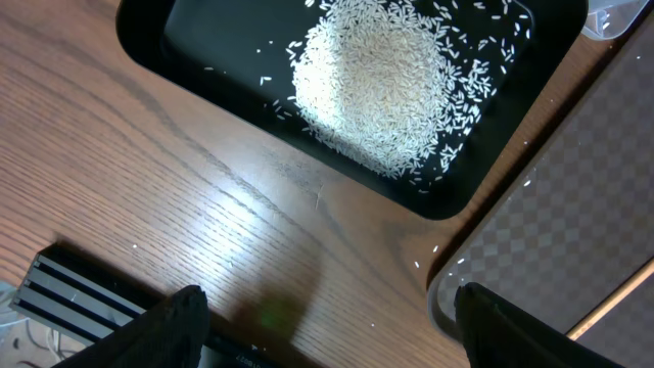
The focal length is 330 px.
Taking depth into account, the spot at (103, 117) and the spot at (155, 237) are 0.108 meters apart.
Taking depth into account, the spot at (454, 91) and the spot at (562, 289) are 0.217 meters apart.
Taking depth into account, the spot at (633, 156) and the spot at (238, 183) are 0.339 meters apart.
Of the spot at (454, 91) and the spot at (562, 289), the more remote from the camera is the spot at (562, 289).
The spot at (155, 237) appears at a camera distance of 0.289 meters.
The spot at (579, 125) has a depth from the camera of 0.274 meters.
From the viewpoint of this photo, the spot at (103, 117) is 0.263 meters away.
